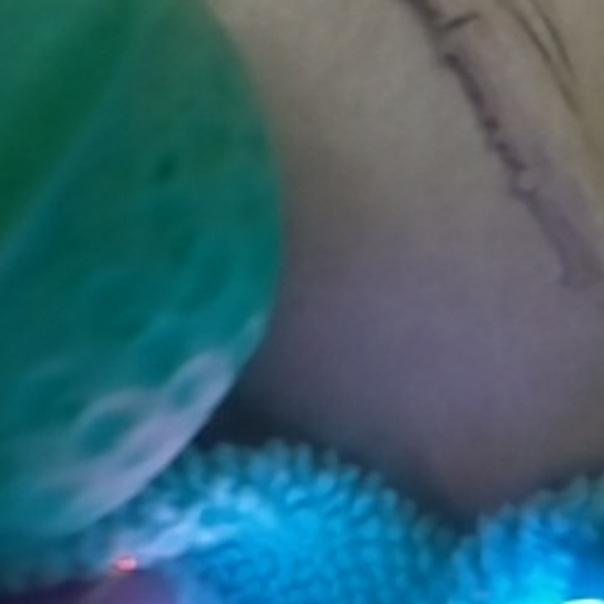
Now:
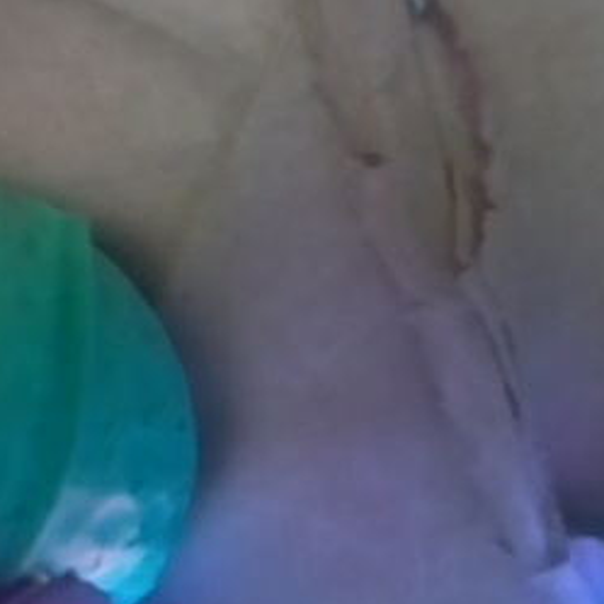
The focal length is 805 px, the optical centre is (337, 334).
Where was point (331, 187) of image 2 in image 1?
out of view
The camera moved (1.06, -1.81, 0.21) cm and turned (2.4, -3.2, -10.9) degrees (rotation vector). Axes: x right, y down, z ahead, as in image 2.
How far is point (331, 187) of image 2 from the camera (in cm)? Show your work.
In image 1: out of view, so can't triangulate
Estimated depth ≈ 6.8 cm
